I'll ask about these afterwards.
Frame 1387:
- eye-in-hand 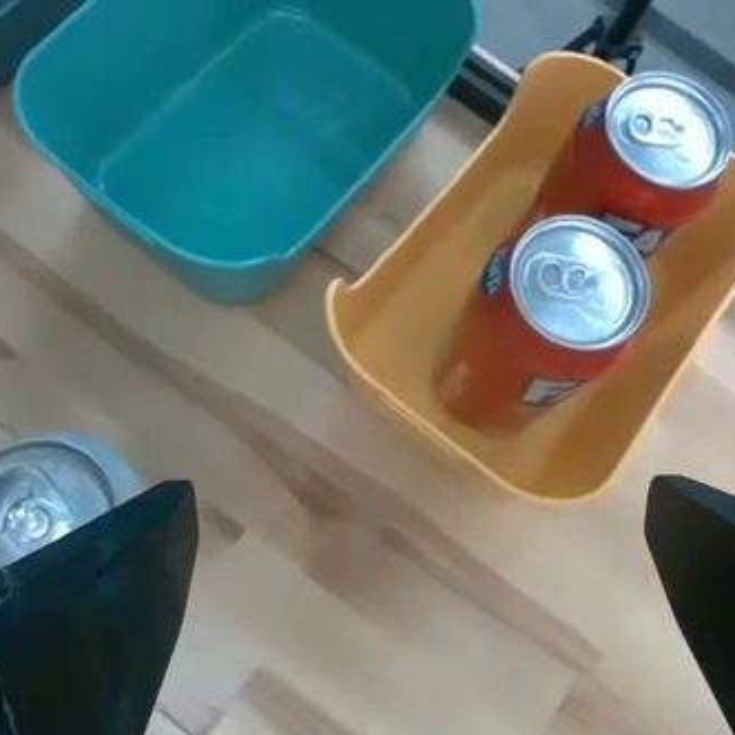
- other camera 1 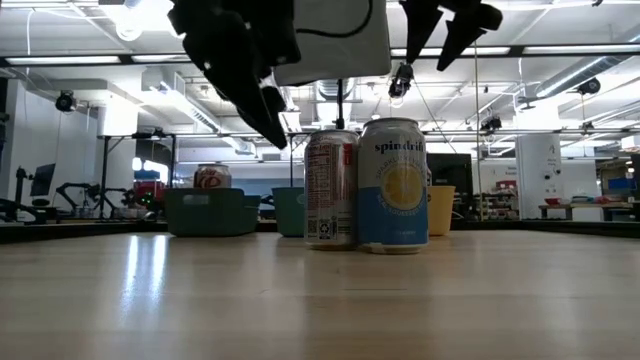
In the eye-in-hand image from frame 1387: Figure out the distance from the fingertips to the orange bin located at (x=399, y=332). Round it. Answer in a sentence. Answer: The distance from the fingertips to the orange bin located at (x=399, y=332) is 0.28 metres.
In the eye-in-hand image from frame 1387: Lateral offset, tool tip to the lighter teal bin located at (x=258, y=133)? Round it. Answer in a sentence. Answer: The lateral shift required before the jaws line up with the lighter teal bin located at (x=258, y=133) is 0.08 metres to the left.
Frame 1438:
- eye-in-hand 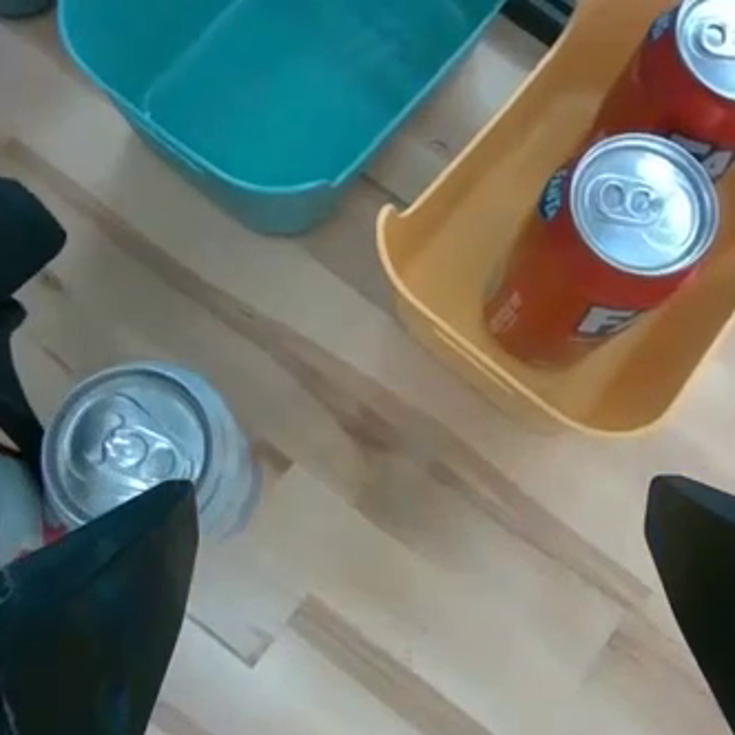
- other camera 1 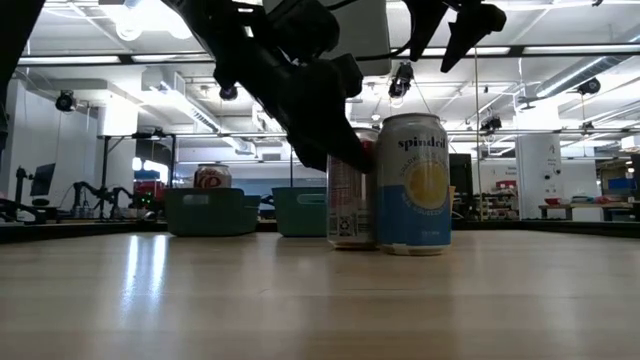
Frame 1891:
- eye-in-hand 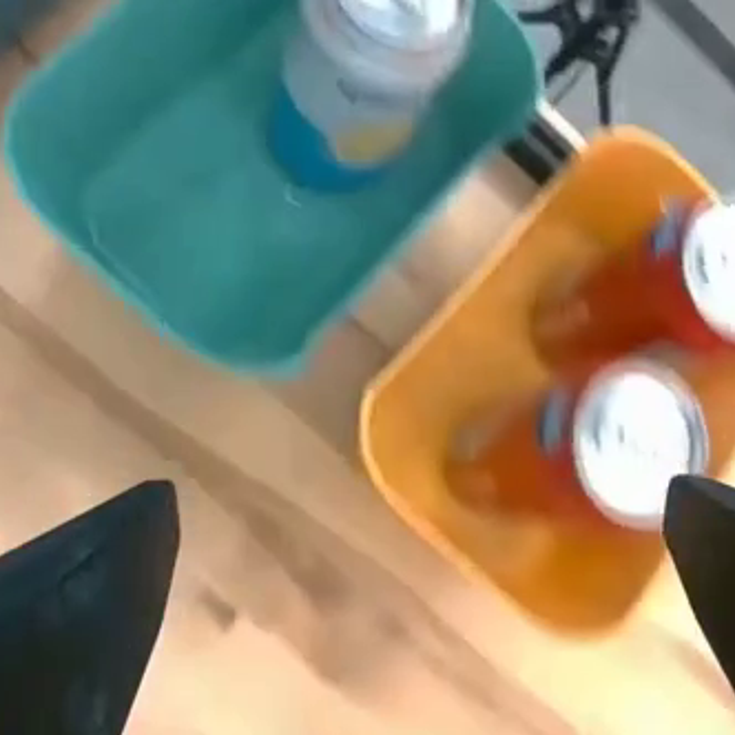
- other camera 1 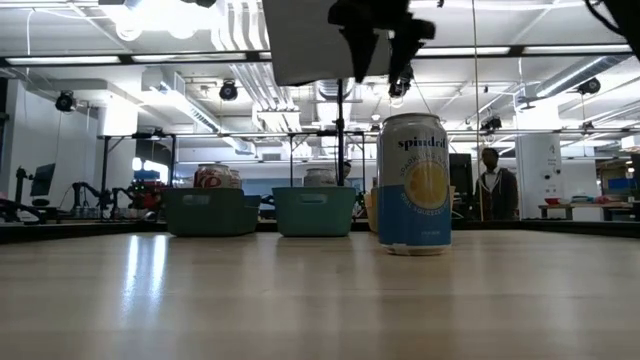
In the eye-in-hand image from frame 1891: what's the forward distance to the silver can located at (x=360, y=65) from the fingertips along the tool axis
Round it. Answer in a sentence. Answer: Counting only the direction the gripper points, the silver can located at (x=360, y=65) is ahead of the jaw tips by 0.19 metres.
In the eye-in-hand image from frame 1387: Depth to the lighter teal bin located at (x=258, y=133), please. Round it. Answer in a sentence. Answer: The camera is separated from the lighter teal bin located at (x=258, y=133) by 0.41 metres.
